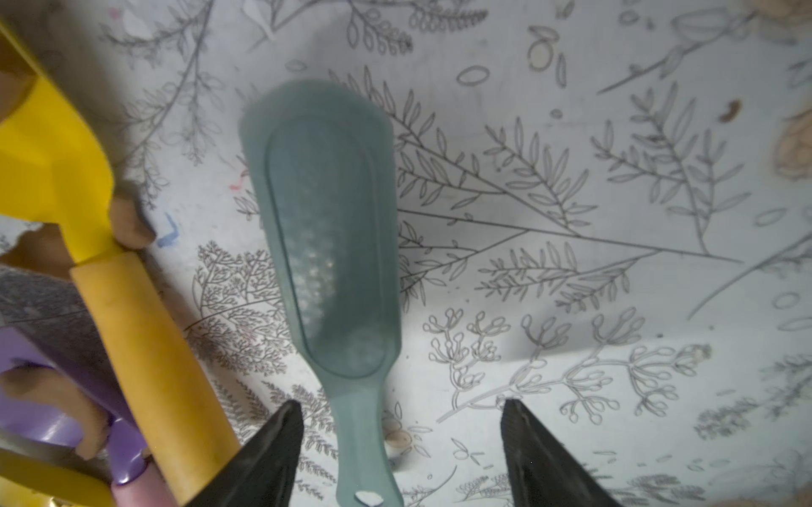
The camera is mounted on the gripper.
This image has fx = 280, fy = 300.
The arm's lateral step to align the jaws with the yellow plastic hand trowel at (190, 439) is 7.9 centimetres left.
